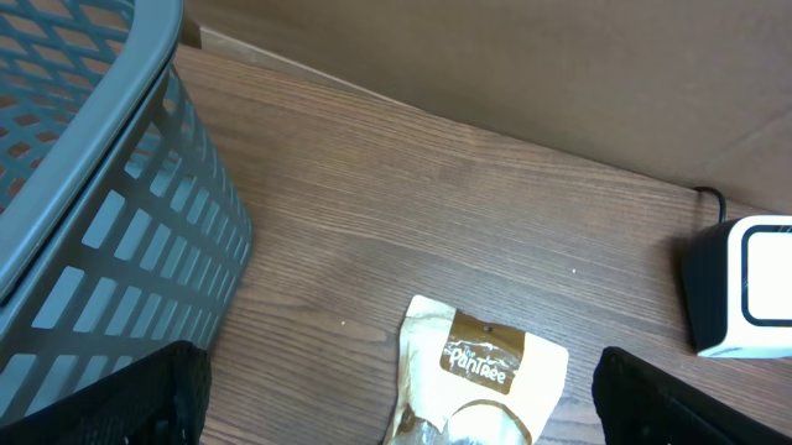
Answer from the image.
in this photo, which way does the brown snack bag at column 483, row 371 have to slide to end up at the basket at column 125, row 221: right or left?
Left
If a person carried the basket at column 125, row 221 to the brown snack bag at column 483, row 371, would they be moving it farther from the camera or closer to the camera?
Farther
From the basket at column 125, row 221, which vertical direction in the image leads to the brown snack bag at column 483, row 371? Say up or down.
Down
